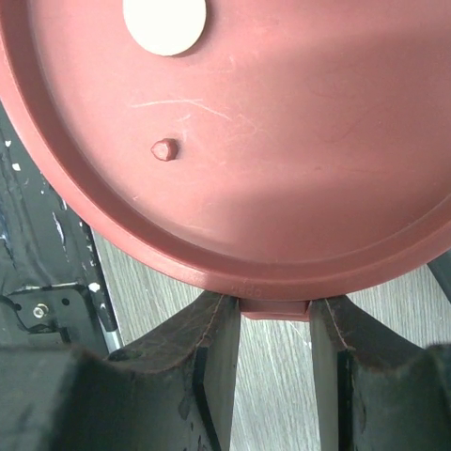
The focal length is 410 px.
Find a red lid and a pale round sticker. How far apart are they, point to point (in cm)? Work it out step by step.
Red lid: at (288, 157), depth ≈ 11.4 cm
Pale round sticker: at (163, 23), depth ≈ 10.5 cm
Offset across the image ≈ 4.7 cm
Depth offset = 11.4 - 10.5 = 0.9 cm
Straight-line distance = √(offset across the image² + depth offset²) = √(4.7² + 0.9²) = 4.8 cm
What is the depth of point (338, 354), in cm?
7.3
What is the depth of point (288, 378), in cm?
31.7
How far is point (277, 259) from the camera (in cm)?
11.9
